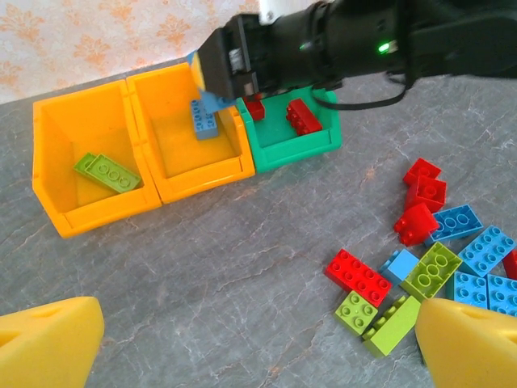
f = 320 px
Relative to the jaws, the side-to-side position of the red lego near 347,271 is ten centimetres right.
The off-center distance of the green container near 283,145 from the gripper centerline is three centimetres right.
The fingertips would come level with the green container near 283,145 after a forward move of thirty-two centimetres.
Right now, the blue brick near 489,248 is thirty-seven centimetres from the gripper tips.
